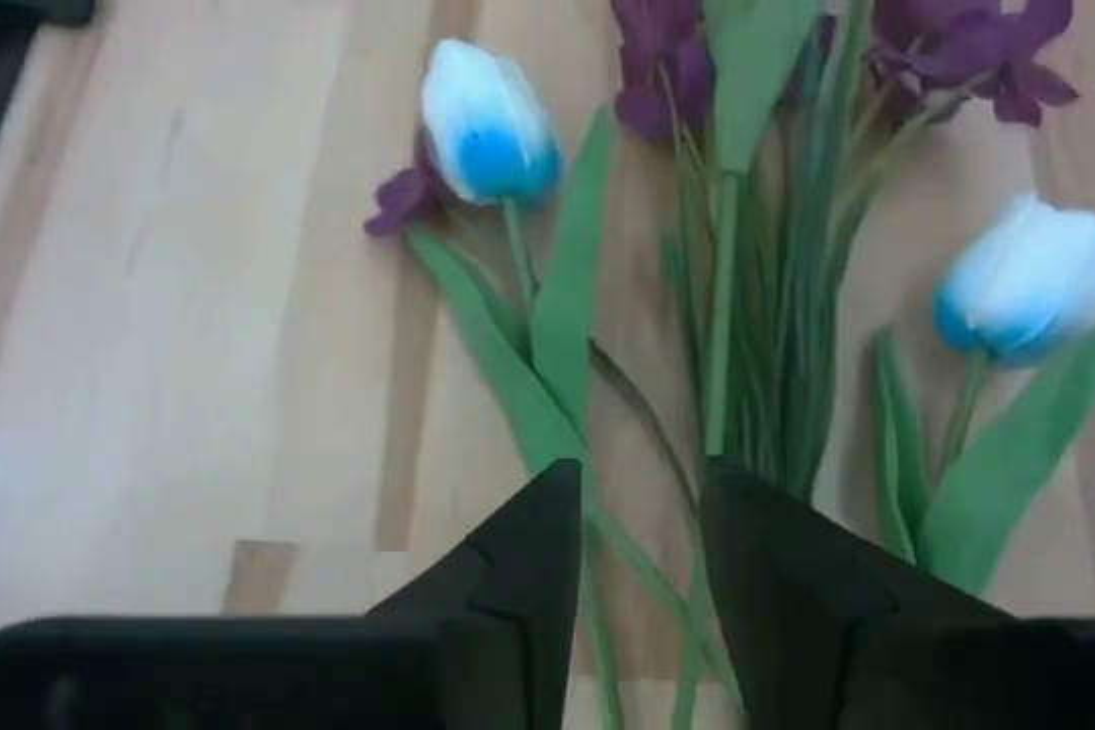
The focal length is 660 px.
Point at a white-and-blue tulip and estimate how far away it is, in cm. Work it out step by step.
Location: (1025, 286)
Edges: (1001, 364), (1047, 206)
Span in the image = √((1047 - 1001)² + (364 - 206)²) = 165 px
True span ≈ 4.2 cm
Distance from the camera = focal length · true span / span in the image = 660 · 4.2 / 165 = 16.8 cm
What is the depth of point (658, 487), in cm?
17.2
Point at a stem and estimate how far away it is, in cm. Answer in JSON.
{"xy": [978, 363], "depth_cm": 16.8}
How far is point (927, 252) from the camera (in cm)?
19.3
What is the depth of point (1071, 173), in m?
0.202
